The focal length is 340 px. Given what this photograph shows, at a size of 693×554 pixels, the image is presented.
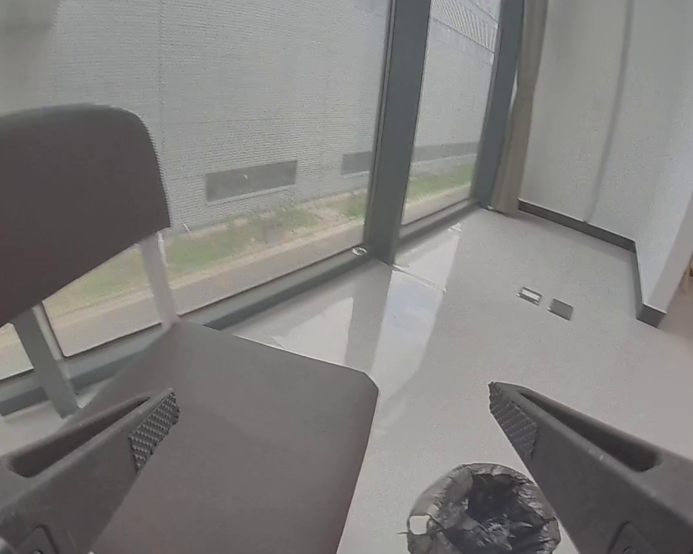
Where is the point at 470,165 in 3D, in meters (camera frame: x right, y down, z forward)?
(1.010, -0.867, 2.529)

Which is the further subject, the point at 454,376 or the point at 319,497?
the point at 454,376

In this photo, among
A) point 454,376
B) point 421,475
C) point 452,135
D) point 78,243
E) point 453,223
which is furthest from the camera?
point 453,223

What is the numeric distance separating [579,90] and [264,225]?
104.78 inches

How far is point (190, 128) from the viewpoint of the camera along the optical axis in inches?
33.65

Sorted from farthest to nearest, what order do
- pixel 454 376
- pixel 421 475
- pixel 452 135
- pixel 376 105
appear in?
pixel 452 135 > pixel 376 105 > pixel 454 376 > pixel 421 475

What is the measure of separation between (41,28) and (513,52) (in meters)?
2.825

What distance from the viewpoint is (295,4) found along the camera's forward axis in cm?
89.6

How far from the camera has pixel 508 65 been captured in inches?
84.79

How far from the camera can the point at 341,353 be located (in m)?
1.174

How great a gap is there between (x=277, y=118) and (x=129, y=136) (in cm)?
78.5

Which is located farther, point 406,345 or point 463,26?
point 463,26

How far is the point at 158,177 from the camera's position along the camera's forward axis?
0.445 m

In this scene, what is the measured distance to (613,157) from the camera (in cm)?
216.8

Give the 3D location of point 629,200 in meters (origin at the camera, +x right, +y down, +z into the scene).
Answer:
(2.276, -0.525, 2.198)

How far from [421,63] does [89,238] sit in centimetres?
141.3

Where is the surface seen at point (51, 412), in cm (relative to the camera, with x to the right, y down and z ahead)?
(-81.7, 41.8, 72.8)

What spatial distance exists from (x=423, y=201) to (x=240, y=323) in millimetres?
1427

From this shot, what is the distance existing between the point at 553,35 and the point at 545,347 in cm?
246.3

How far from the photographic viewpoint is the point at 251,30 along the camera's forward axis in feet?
2.745

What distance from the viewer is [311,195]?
1357mm

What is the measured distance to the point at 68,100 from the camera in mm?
566

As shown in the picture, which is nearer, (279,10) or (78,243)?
(78,243)
